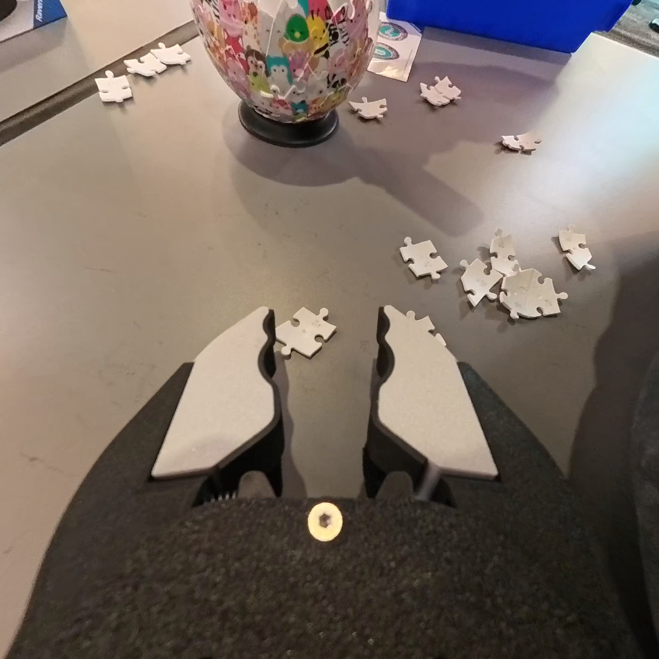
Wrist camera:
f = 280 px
Estimate the distance between the camera and the spot at pixel (326,286). (Unit: centimetres) -> about 18.9 centimeters
Can you estimate how far the spot at pixel (306,385) is from the spot at pixel (326,286) (centimetres)? -> about 6.9 centimeters
farther from camera: the spot at pixel (208,453) or the spot at pixel (318,235)? -> the spot at pixel (318,235)
Along the viewing direction, how far away is the spot at pixel (258,345) (centimetres)? -> about 9.9 centimeters
